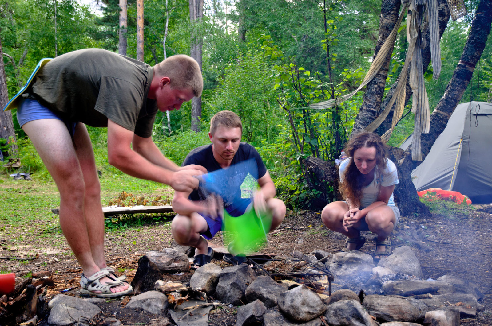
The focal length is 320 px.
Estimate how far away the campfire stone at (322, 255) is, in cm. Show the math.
Endpoints: (313, 251), (332, 257)
True span ~ 16.2 cm
Span in the image = sqrt((332 - 313)**2 + (257 - 251)**2) = 20 px
Depth = focal length * true span / span in the image = 320 * 16.2 / 20 = 259.2 cm
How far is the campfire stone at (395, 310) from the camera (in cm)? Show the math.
Endpoints: (362, 305), (428, 308)
True span ~ 35.9 cm
Span in the image = sqrt((428 - 362)**2 + (308 - 305)**2) = 66 px
Depth = focal length * true span / span in the image = 320 * 35.9 / 66 = 174.1 cm
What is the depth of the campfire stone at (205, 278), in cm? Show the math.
Endpoints: (212, 263), (202, 291)
True span ~ 19.6 cm
Span in the image = sqrt((212 - 202)**2 + (291 - 263)**2) = 30 px
Depth = focal length * true span / span in the image = 320 * 19.6 / 30 = 209.1 cm
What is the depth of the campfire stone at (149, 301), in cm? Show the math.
Endpoints: (131, 297), (167, 305)
True span ~ 21.1 cm
Span in the image = sqrt((167 - 131)**2 + (305 - 297)**2) = 37 px
Depth = focal length * true span / span in the image = 320 * 21.1 / 37 = 182.5 cm
